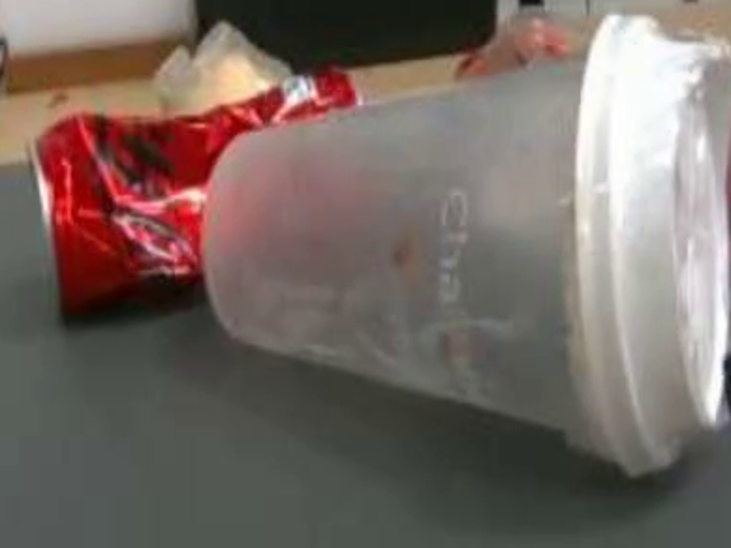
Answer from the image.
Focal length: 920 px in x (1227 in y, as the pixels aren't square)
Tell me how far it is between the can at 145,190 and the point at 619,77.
About 0.184 metres
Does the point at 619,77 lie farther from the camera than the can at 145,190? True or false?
False
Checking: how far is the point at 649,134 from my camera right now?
About 0.201 metres
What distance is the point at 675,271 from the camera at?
About 0.200 metres
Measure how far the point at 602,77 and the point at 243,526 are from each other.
About 0.115 metres
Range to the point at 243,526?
About 0.225 metres
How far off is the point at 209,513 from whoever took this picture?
About 0.230 metres
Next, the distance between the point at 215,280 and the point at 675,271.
About 0.142 metres
